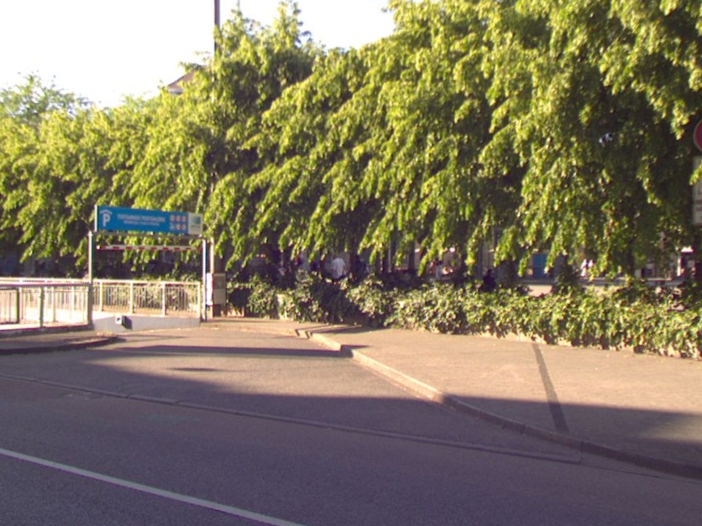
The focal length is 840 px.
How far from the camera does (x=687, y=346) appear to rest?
13.7m

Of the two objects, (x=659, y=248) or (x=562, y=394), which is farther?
(x=659, y=248)

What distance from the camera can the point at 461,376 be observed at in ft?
38.4

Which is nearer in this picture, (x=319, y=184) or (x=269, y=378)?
(x=269, y=378)

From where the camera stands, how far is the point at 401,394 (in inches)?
420

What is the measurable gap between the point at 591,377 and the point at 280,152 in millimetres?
11542

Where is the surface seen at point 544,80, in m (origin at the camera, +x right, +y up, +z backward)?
(3.07, 2.84, -13.79)

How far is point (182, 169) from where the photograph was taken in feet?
75.3

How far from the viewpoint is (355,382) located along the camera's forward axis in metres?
11.6

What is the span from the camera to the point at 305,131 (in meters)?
20.4

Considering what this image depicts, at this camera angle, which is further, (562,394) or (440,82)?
(440,82)

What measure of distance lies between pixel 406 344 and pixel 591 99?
522cm

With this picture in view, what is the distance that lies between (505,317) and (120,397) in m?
8.23

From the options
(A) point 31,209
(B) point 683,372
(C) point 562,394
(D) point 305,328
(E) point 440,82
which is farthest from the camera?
(A) point 31,209

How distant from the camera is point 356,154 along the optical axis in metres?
18.6

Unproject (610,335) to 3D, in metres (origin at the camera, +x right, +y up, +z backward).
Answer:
(4.38, -1.21, -14.84)

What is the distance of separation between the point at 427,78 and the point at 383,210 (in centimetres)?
344

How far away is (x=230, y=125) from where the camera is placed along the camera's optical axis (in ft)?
78.9

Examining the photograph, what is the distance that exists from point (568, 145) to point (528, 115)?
0.80 meters

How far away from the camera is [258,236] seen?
71.4ft

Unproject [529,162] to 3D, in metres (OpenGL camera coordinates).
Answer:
(3.18, 1.76, -15.47)

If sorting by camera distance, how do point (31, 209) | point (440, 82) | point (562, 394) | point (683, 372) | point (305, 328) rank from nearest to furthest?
point (562, 394) → point (683, 372) → point (440, 82) → point (305, 328) → point (31, 209)

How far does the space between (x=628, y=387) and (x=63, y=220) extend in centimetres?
2456
